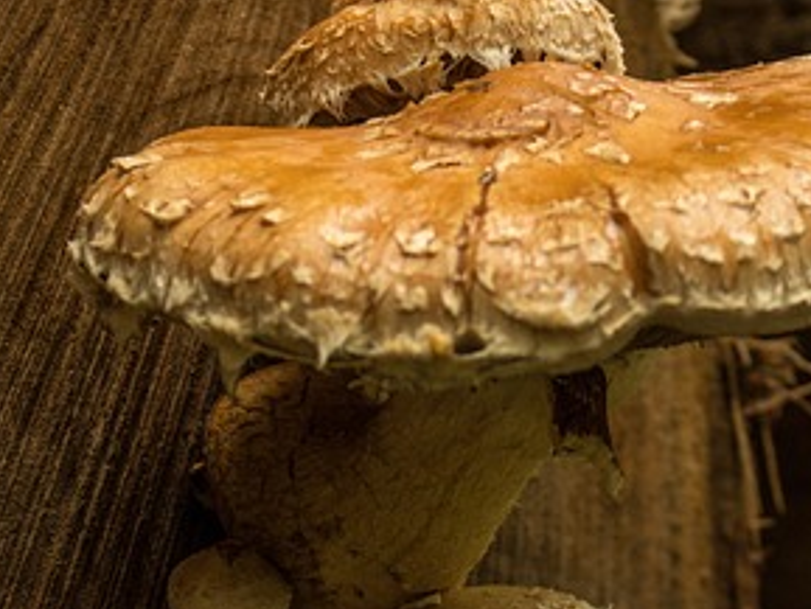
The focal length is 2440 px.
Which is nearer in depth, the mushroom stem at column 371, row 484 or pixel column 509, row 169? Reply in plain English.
The nearer one is pixel column 509, row 169.
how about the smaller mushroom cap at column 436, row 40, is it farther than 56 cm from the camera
No
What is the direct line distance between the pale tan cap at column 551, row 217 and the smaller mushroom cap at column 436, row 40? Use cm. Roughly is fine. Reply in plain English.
Best guess: 5 cm.
